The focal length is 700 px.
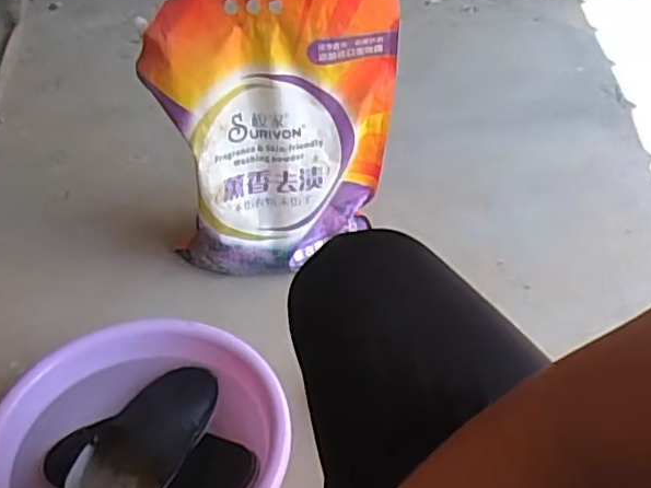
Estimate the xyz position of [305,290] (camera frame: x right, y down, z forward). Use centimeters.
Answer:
(-1.4, 3.3, 50.3)

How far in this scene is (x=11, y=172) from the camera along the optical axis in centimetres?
140.4

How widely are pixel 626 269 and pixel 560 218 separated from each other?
0.554ft

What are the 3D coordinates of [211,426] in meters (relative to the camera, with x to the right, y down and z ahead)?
(-0.142, 0.226, 0.878)

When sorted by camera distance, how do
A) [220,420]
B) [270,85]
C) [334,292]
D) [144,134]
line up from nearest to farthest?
[334,292] → [220,420] → [270,85] → [144,134]

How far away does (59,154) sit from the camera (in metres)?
1.426

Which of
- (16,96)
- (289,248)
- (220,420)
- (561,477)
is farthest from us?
(16,96)

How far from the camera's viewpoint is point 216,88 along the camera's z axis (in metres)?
0.949

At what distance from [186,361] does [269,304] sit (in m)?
0.251

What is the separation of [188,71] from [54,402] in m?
0.463

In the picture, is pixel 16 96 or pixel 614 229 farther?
pixel 16 96

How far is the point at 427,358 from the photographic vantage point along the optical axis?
1.645ft

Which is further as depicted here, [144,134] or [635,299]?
[144,134]

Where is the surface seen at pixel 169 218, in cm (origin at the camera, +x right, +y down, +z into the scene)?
(-27.5, -4.6, 122.1)

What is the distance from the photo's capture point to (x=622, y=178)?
1434 mm

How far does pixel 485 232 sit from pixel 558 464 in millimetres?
976

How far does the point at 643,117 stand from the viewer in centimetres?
184.8

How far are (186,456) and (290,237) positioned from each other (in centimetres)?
39.9

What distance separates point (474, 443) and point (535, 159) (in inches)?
48.66

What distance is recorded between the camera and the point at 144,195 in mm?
1283

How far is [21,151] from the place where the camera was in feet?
4.807

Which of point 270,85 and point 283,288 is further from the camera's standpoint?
point 283,288

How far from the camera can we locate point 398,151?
1482 mm
